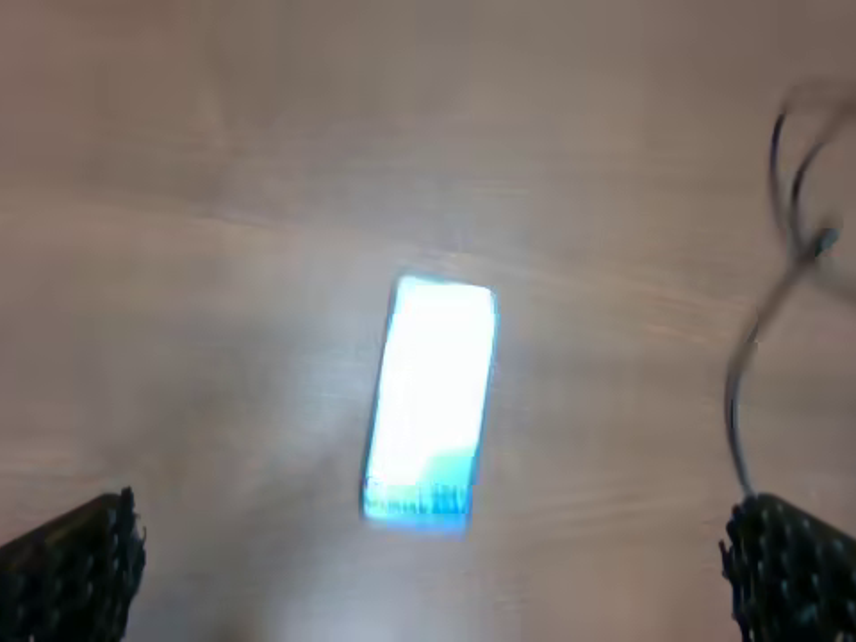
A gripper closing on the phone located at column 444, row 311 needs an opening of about 8 centimeters.
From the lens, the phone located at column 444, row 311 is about 41 centimeters away.
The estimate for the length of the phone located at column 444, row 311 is 17 centimeters.
